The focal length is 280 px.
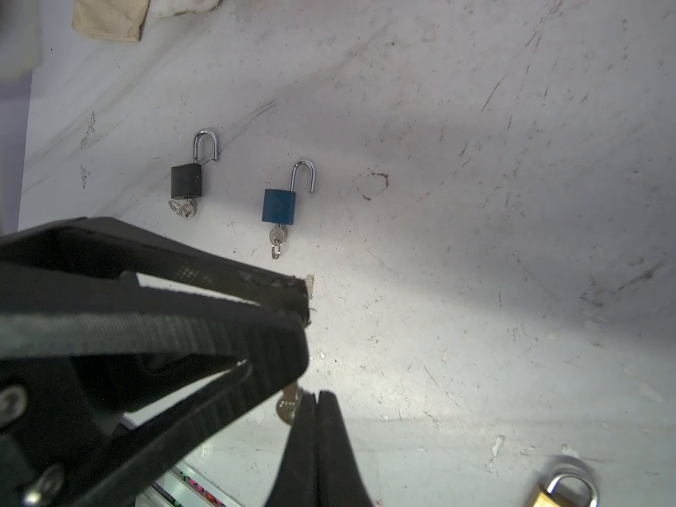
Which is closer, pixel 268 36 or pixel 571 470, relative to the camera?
pixel 571 470

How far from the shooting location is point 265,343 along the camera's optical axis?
0.07 m

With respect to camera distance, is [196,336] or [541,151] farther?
[541,151]

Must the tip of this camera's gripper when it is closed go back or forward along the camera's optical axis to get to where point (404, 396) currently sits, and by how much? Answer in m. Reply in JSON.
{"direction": "forward", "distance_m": 0.099}

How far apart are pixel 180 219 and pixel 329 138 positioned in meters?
0.17

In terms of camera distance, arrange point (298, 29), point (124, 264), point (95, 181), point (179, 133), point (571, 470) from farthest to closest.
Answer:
point (95, 181) → point (179, 133) → point (298, 29) → point (571, 470) → point (124, 264)

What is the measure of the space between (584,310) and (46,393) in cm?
22.0

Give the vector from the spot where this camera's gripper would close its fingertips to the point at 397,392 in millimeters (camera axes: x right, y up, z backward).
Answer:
(48, -39, -100)

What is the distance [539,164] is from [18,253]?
22.7cm

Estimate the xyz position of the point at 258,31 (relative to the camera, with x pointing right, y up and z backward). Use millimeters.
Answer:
(-69, 179, -235)

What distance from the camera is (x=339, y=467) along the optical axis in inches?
2.55

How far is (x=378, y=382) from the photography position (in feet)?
0.66

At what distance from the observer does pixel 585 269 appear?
162 millimetres

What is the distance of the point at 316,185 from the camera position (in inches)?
8.51

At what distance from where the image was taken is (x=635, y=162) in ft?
0.51

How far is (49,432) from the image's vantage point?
0.197 ft

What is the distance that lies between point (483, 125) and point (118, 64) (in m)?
0.39

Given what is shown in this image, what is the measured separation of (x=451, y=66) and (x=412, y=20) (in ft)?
0.14

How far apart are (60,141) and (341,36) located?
40.8 cm

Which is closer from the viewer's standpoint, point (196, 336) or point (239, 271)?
point (196, 336)

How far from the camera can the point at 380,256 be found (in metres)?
0.20

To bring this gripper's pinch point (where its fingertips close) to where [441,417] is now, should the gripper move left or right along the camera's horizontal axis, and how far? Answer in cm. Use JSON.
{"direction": "right", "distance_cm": 7.3}

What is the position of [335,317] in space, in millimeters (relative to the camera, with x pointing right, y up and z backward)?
(-3, -44, -211)

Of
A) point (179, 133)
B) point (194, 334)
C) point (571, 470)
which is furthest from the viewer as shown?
point (179, 133)

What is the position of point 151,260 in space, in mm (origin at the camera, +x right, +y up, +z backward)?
(-59, -2, -85)

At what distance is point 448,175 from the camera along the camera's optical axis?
184mm

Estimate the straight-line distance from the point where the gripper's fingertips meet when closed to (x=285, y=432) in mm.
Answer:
160
